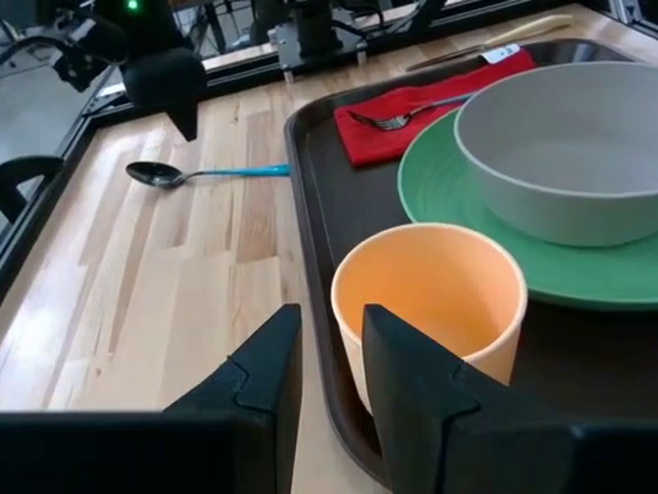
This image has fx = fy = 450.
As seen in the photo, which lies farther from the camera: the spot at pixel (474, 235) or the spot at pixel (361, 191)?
That's the spot at pixel (361, 191).
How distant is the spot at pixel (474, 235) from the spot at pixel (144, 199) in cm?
Approximately 39.5 cm.
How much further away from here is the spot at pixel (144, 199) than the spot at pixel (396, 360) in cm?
The spot at pixel (144, 199) is 41.4 cm farther back.
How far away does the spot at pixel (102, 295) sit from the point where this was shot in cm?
The spot at pixel (102, 295) sits about 39.0 cm away.
